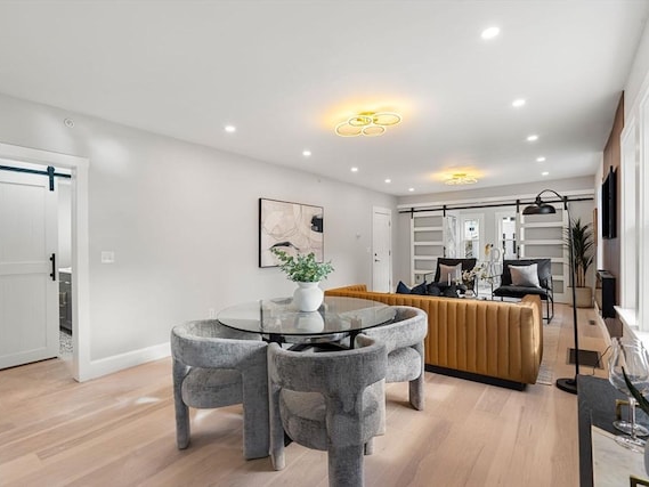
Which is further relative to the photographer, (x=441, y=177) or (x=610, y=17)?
(x=441, y=177)

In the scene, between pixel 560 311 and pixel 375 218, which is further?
pixel 375 218

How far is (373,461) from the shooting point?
200 cm

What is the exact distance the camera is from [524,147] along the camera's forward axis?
457 centimetres

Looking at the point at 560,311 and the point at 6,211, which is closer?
the point at 6,211

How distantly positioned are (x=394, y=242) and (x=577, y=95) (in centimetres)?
578

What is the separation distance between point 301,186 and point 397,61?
3.47m

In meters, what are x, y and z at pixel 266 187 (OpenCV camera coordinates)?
(-0.84, -0.80, 5.08)

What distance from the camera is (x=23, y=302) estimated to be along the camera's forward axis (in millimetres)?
3683

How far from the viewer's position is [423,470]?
1917 millimetres

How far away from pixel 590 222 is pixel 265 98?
6600mm

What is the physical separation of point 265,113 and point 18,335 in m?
3.40

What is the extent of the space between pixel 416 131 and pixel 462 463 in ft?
10.2

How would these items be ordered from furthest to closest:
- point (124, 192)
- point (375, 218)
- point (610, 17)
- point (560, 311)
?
1. point (375, 218)
2. point (560, 311)
3. point (124, 192)
4. point (610, 17)

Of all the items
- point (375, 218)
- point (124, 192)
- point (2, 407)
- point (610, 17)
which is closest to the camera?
point (610, 17)

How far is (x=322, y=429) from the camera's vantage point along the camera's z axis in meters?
1.67

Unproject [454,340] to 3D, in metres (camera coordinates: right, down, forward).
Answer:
(1.15, 0.86, 3.15)

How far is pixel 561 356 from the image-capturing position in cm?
377

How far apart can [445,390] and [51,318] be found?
4.12 m

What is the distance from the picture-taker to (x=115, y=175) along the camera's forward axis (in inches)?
136

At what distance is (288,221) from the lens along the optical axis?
5.38m

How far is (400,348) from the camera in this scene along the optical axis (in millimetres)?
2463

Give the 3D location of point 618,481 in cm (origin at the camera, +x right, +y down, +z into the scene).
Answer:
(65, 53, 80)
